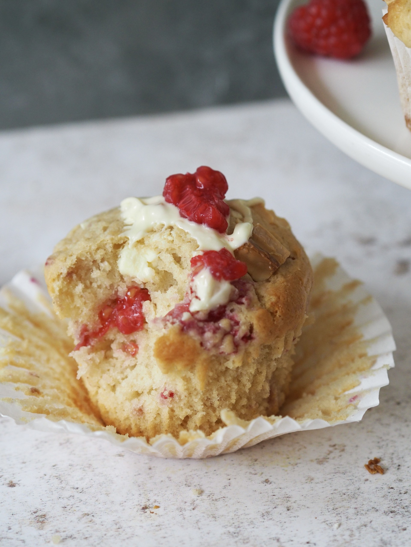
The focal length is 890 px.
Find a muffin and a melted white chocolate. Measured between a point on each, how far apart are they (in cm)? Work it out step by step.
Muffin: pixel (183, 306), depth ≈ 23.0 cm
Melted white chocolate: pixel (201, 233), depth ≈ 23.4 cm
Difference in the image plane ≈ 2.0 cm
Depth difference = 23.4 − 23.0 = 0.4 cm
Distance = √(difference in the image plane² + depth difference²) = √(2.0² + 0.4²) = 2.0 cm
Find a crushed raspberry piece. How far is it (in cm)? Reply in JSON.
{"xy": [215, 320], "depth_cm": 22.9}
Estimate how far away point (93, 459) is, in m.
0.24
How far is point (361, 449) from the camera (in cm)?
24.2
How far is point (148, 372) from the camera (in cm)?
23.8
